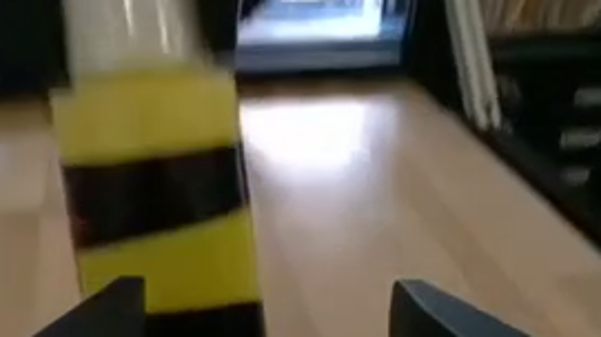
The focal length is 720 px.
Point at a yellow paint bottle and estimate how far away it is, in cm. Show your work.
Position in the image: (145, 109)
Opposite edges: (72, 228), (246, 206)
Apparent span = √((246 - 72)² + (228 - 206)²) = 175 px
Actual span ≈ 3.0 cm
Distance = focal length × actual span / apparent span = 720 × 3.0 / 175 = 12.3 cm
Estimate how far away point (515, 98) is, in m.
0.679
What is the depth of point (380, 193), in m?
0.481
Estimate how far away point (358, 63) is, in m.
0.655
